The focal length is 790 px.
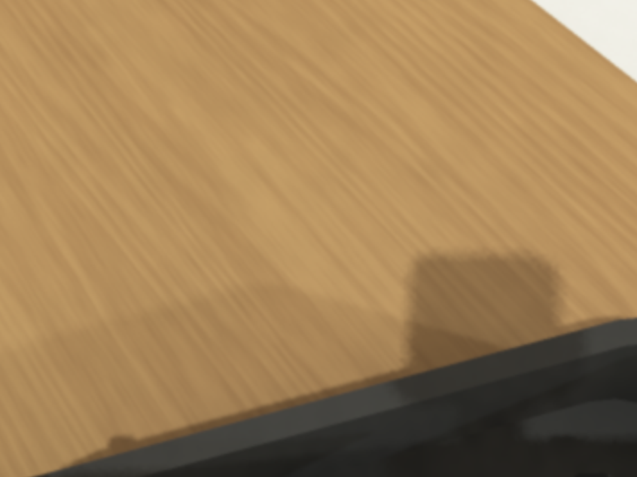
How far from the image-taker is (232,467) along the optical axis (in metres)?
0.15

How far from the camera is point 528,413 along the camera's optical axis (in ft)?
0.55

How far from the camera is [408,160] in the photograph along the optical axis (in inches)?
8.33

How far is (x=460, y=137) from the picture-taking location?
0.21m

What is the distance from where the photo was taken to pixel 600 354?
0.14 m

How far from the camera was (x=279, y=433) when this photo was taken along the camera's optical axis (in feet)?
0.47

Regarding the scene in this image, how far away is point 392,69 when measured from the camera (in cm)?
22.7

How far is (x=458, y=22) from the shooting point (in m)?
0.23

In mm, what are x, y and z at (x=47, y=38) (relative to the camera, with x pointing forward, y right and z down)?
(248, -84, -62)

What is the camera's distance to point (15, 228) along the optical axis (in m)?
0.22
